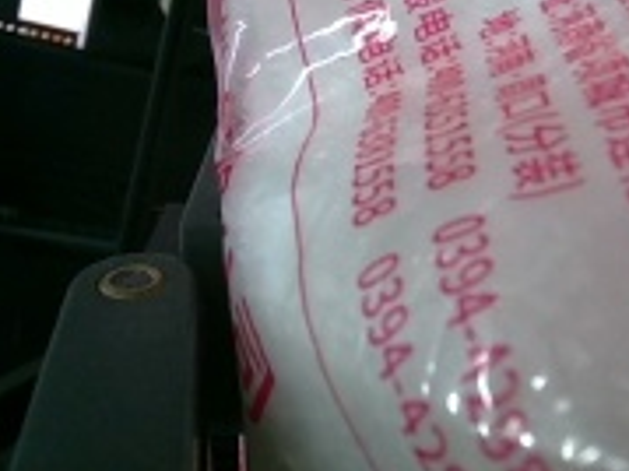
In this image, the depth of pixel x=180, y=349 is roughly 71 millimeters.
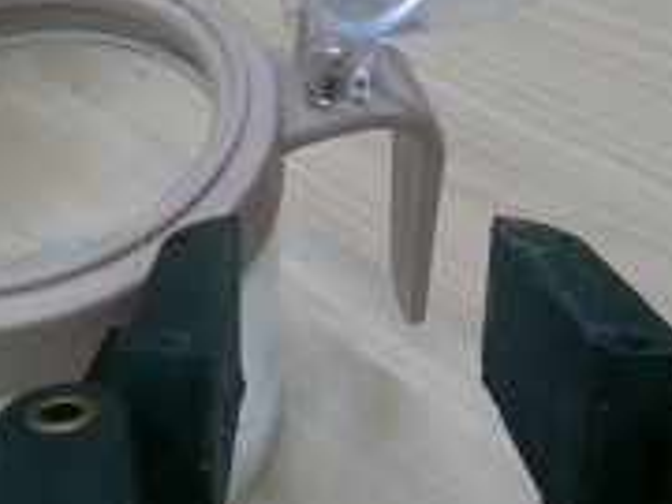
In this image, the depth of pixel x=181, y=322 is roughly 72 millimeters.
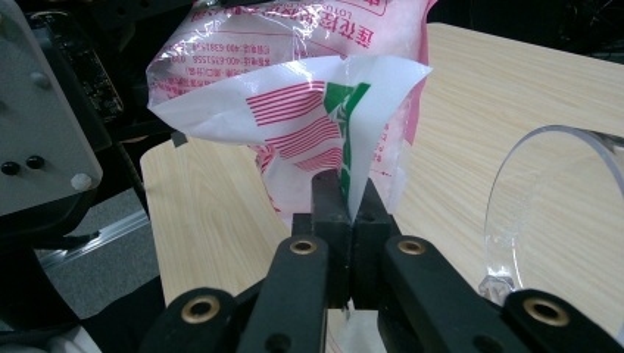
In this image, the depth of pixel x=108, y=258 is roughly 1192 millimeters.
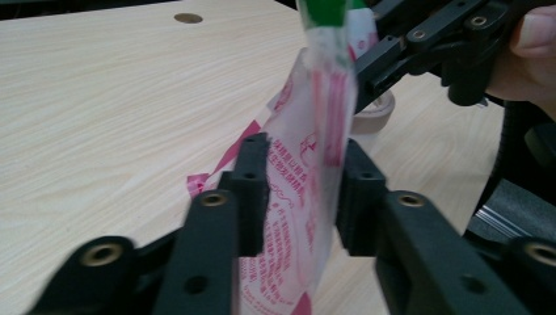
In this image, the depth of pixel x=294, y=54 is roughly 470 millimeters.
